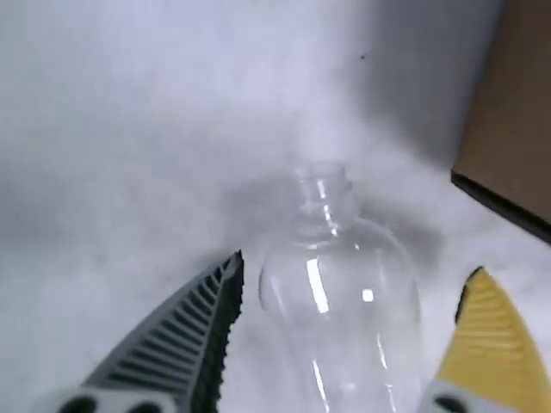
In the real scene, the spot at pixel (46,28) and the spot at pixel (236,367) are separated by 12.7 cm, point to point.
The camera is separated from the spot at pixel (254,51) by 11.8 cm.
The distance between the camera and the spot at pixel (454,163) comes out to 12.5 cm.
